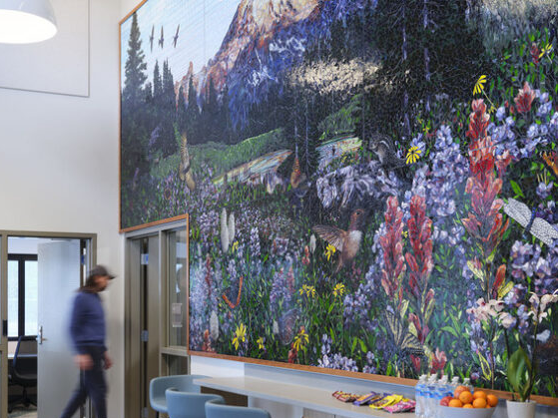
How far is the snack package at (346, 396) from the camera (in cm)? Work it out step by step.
Opposite edges: (332, 393), (356, 399)
Actual size ≈ 15.2 cm
Size in pixels = sqrt((356 - 332)^2 + (399 - 393)^2) = 25 px
Focal length ≈ 750 px
Distance from the camera = focal length * actual size / size in pixels = 750 * 15.2 / 25 = 456.0 cm
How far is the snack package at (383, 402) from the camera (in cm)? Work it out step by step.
Opposite edges: (369, 407), (401, 395)
Actual size ≈ 18.8 cm
Size in pixels = sqrt((401 - 369)^2 + (407 - 395)^2) = 34 px
Distance from the camera = focal length * actual size / size in pixels = 750 * 18.8 / 34 = 414.7 cm
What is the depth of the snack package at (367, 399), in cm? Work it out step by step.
Opposite edges: (353, 404), (379, 394)
Actual size ≈ 15.8 cm
Size in pixels = sqrt((379 - 353)^2 + (404 - 394)^2) = 28 px
Distance from the camera = focal length * actual size / size in pixels = 750 * 15.8 / 28 = 423.2 cm
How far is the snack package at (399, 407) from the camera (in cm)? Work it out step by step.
Opposite edges: (384, 408), (415, 406)
Actual size ≈ 16.7 cm
Size in pixels = sqrt((415 - 384)^2 + (408 - 406)^2) = 31 px
Distance from the camera = focal length * actual size / size in pixels = 750 * 16.7 / 31 = 404.0 cm
